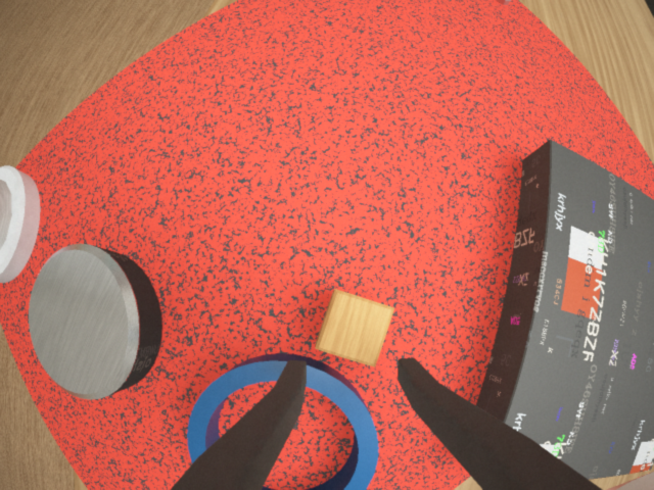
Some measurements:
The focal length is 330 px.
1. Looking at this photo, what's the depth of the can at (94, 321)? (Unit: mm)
About 137 mm from the camera.
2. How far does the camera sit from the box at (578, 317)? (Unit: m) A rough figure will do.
It's 0.14 m away.
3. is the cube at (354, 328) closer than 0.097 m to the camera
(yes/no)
no
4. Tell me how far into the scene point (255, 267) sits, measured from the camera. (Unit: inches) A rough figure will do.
The camera is 7 in from point (255, 267).
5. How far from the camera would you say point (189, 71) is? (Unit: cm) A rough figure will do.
Approximately 20 cm.
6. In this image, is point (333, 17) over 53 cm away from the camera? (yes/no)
no
